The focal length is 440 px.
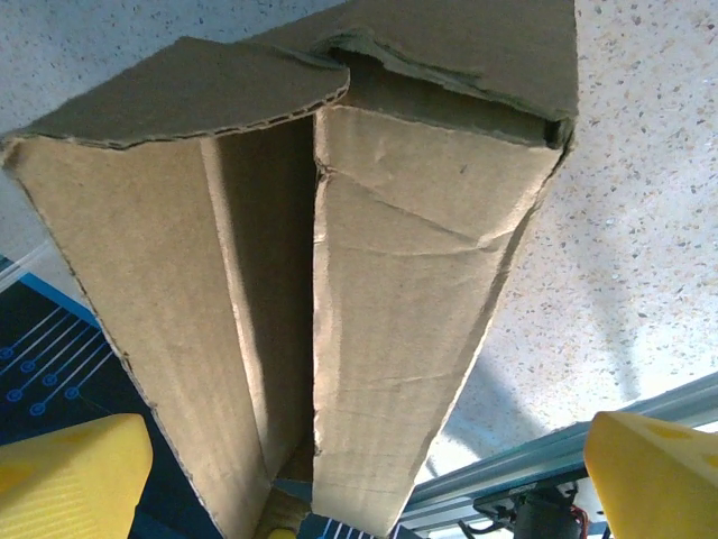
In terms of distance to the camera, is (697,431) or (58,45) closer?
(697,431)

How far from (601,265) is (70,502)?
28.2 cm

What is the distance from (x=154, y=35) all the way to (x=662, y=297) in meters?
0.363

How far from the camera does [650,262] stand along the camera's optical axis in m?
0.255

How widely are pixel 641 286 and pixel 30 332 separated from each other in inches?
30.63

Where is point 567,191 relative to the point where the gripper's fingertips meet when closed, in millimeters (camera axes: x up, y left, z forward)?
(81, -115, 154)

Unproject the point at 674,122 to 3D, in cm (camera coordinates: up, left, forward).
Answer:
(7.1, -14.8, 20.5)

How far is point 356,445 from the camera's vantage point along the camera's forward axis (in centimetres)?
19.0

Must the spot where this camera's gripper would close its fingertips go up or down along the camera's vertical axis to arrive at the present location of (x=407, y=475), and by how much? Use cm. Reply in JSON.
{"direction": "down", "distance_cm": 5.6}

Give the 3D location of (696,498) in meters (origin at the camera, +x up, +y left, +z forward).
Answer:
(-0.033, -0.050, 0.065)

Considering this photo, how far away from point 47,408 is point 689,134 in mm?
764

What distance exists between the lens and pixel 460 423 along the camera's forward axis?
447mm

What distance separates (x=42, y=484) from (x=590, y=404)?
380 millimetres

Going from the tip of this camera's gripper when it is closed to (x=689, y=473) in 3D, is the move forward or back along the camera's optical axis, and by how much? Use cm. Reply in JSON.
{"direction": "back", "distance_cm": 2.7}

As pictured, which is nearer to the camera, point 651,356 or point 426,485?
point 651,356

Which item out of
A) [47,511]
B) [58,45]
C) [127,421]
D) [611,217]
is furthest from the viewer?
[58,45]

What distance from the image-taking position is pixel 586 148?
0.749ft

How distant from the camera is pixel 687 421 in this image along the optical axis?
325 mm

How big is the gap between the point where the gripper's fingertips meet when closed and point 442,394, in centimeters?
5.8

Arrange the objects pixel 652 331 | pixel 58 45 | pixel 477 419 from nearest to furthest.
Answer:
pixel 652 331, pixel 58 45, pixel 477 419

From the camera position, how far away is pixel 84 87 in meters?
0.340

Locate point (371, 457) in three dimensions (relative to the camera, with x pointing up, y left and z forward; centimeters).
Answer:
(-8.2, -0.5, 19.5)

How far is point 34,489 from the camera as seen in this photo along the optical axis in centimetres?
6.3

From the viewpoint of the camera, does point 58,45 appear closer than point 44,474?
No

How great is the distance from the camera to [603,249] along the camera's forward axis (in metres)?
0.262

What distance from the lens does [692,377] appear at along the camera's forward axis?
11.68 inches

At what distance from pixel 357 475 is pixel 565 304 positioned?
0.597 feet
